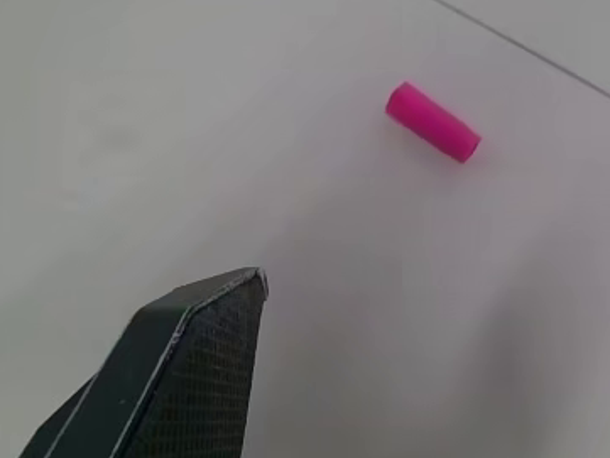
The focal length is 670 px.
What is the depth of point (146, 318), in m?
0.073
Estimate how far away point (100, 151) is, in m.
0.198
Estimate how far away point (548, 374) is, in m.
0.189
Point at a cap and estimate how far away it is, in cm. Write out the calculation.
Location: (433, 122)
Edges: (391, 93), (474, 151)
Apparent span = √((474 − 391)² + (151 − 93)²) = 101 px
True span ≈ 3.2 cm
Distance from the camera = focal length × true span ÷ apparent span = 670 × 3.2 ÷ 101 = 21.2 cm
